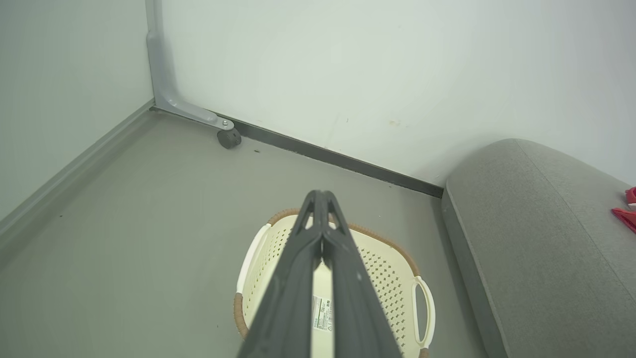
Find the depth of the spot at pixel <503, 112>. Measure in cm. Round it. Digits only. -> 64
distance from camera to the spot at pixel <65, 185> (cm)? Round it. Digits only. -> 45
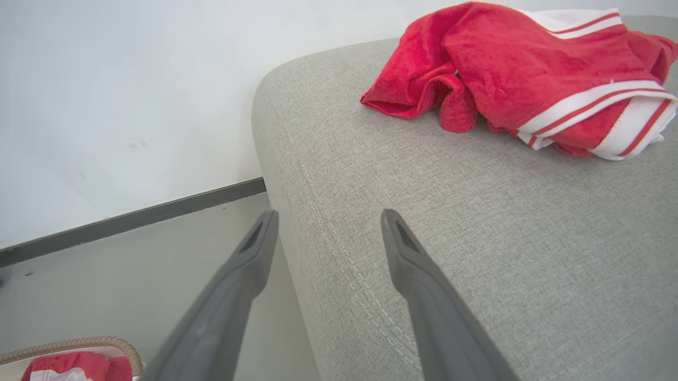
Find the depth of the spot at pixel <338, 287>. Measure in cm. Round it. Digits only. -> 17
distance from camera to the spot at pixel <301, 70> (cm)? Round it. Digits only. -> 36
